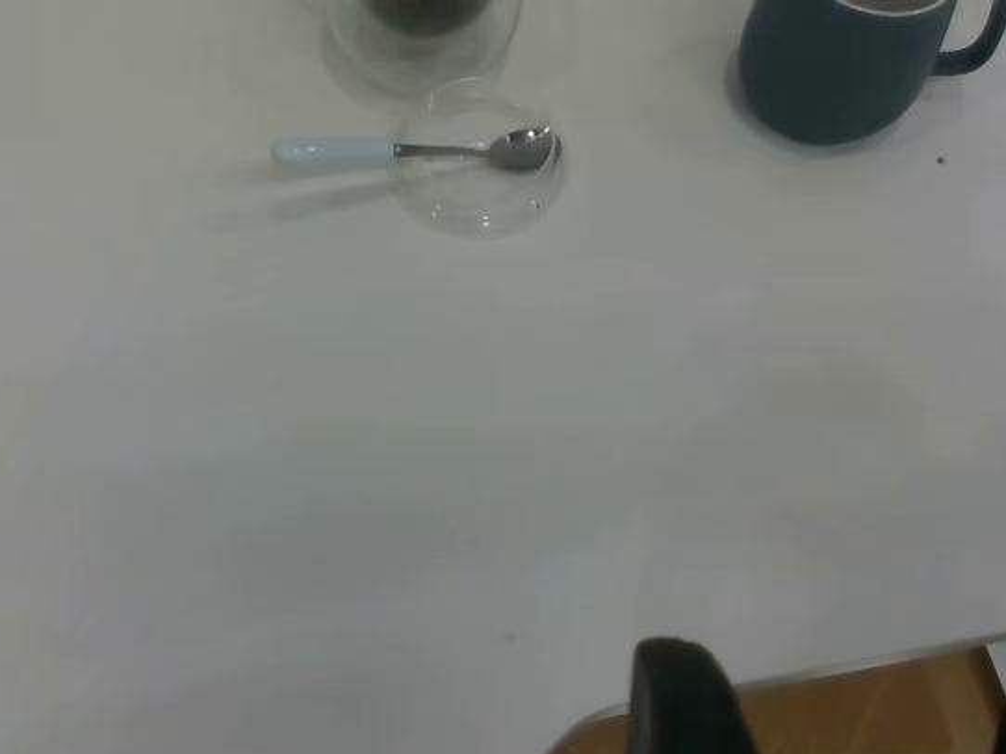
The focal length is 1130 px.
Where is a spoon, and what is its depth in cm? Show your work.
Pixel: (516, 153)
Edge pixels: (276, 162), (554, 148)
Span in the image = √((554 - 276)² + (162 - 148)²) = 278 px
Actual span ≈ 14.3 cm
Distance from the camera = focal length × actual span / span in the image = 1130 × 14.3 / 278 = 58.1 cm
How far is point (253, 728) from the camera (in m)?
0.471
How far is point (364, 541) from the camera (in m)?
0.505
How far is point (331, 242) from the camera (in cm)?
56.8
